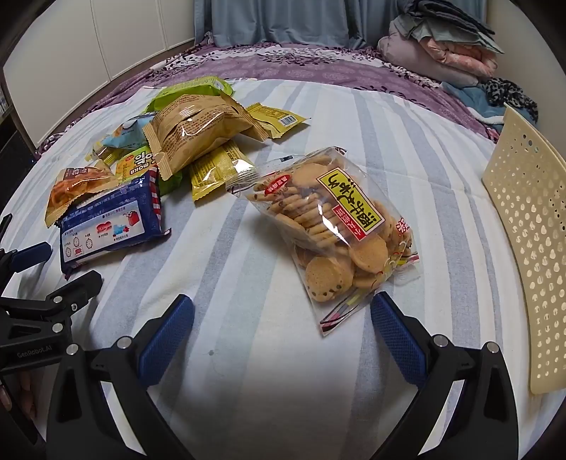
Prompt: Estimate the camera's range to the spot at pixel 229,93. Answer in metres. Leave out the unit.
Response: 0.256

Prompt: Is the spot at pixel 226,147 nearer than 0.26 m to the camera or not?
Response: yes

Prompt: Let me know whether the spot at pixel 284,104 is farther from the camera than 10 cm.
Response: yes

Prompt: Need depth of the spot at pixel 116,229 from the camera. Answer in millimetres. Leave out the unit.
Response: 120

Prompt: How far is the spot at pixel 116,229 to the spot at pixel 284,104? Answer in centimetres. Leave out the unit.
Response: 25.3

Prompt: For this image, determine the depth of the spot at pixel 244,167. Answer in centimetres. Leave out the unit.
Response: 16.1

